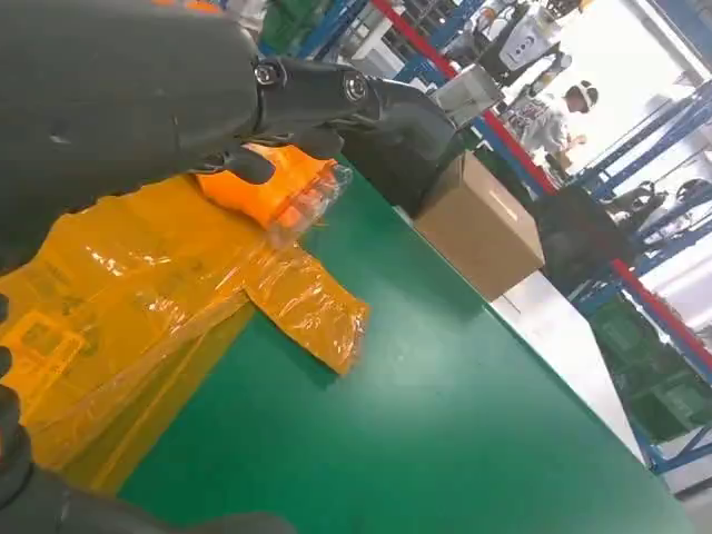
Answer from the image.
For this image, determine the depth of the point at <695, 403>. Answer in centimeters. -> The depth is 245.7 cm.
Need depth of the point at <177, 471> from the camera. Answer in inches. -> Depth: 11.4 in.
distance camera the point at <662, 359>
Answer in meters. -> It's about 2.462 m away.
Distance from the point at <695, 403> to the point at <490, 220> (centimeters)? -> Around 233.9 cm, point to point.
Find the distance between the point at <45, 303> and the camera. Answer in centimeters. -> About 29.1 cm from the camera.
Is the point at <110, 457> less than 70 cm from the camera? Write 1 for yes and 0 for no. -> 1
